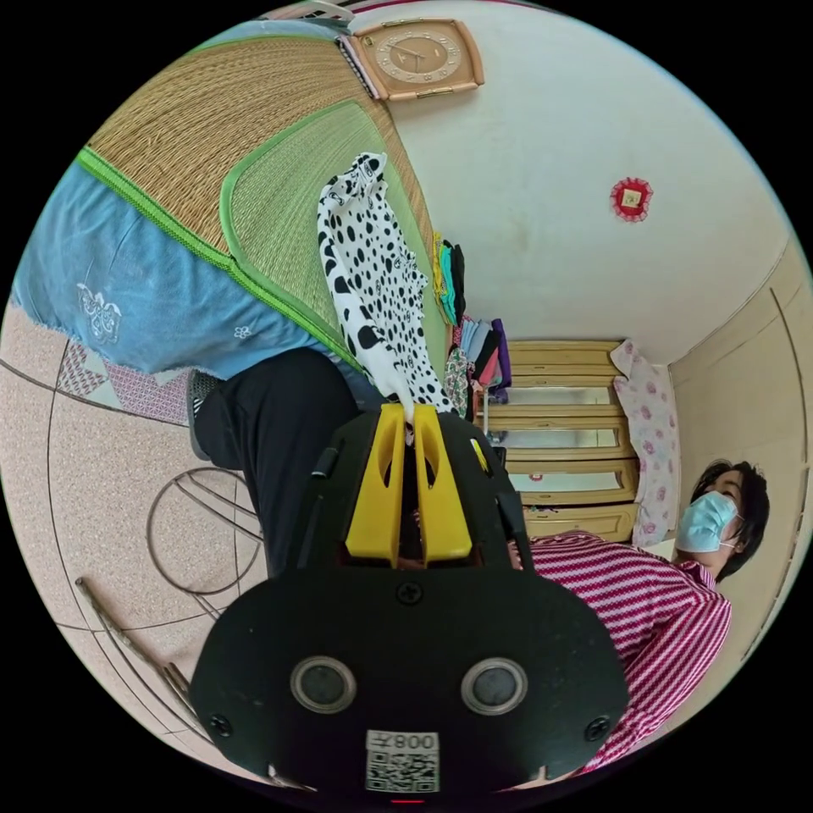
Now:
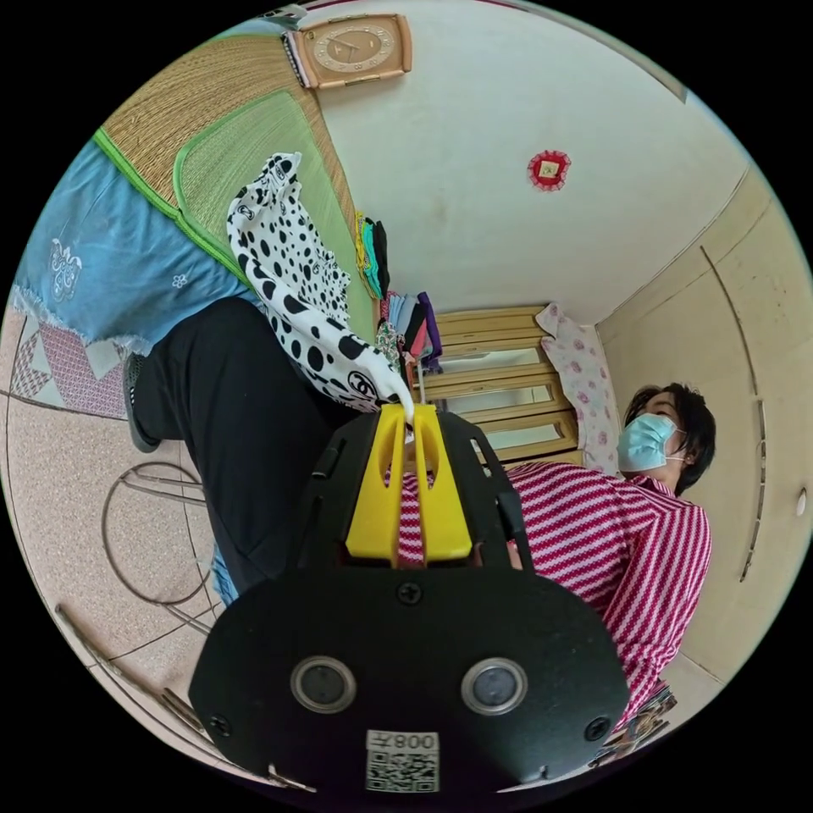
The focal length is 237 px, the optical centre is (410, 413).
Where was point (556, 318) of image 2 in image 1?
[631, 356]
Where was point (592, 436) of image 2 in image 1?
[651, 491]
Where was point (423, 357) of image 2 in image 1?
[490, 387]
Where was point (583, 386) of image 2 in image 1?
[650, 435]
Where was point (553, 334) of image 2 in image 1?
[626, 374]
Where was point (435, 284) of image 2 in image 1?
[511, 311]
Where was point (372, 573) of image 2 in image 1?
on the gripper
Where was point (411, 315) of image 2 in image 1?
[483, 342]
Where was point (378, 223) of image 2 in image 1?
[457, 247]
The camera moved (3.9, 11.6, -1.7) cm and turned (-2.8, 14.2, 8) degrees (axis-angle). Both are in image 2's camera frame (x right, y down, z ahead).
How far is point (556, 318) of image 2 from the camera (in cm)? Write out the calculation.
In image 1: (631, 356)
Lens distortion: too large to triangulate
Depth ≈ 233.8 cm
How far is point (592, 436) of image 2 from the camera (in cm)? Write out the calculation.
In image 1: (651, 491)
Lens distortion: too large to triangulate
Depth ≈ 198.6 cm
